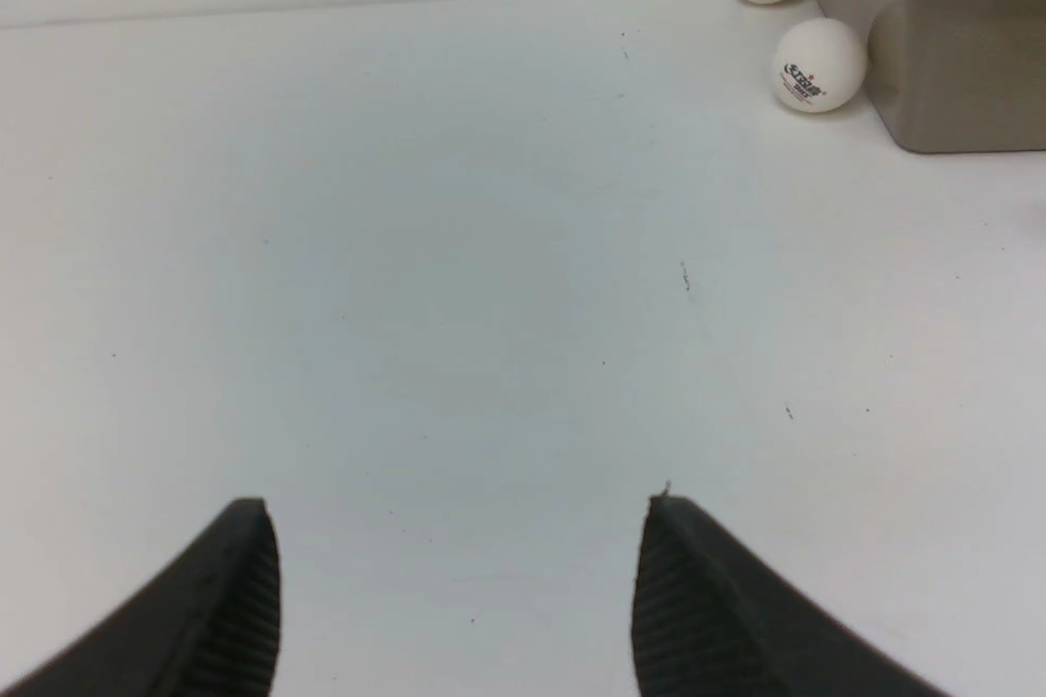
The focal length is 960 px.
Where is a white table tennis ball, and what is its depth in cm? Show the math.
Location: (819, 69)
Edge pixels: (819, 18), (819, 112)
Size in the image = 112 - 18 = 94 px
Real size ~ 3.9 cm
Depth = focal length * real size / size in the image = 960 * 3.9 / 94 = 39.8 cm
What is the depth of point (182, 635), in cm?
8.4
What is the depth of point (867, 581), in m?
0.261
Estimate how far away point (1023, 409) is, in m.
0.301
